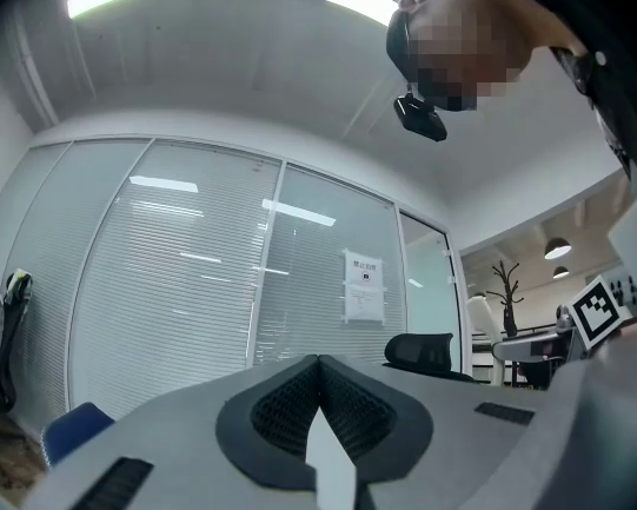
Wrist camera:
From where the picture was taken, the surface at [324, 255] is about 1.13 m away.
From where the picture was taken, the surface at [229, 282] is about 0.85 m away.
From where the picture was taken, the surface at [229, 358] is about 0.72 m away.
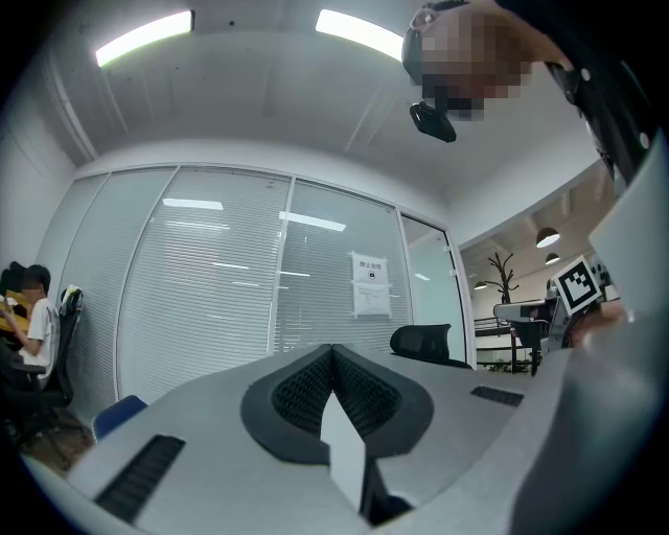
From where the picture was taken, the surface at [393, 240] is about 1.39 m away.
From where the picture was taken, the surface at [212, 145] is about 1.07 m away.
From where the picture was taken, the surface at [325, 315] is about 0.97 m away.
